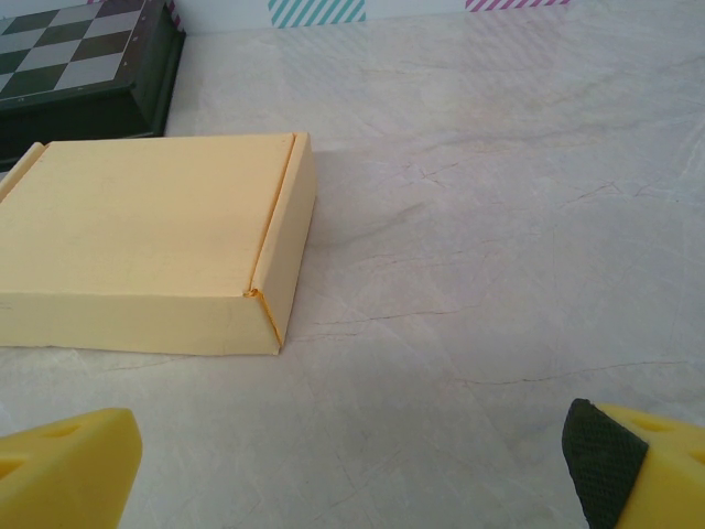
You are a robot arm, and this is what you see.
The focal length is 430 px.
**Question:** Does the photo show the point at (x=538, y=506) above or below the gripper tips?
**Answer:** below

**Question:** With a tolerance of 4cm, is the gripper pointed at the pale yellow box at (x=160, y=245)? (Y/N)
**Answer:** N

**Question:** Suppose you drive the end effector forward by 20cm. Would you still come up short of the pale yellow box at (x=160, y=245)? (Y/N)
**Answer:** N

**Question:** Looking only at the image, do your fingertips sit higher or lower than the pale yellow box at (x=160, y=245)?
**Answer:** lower

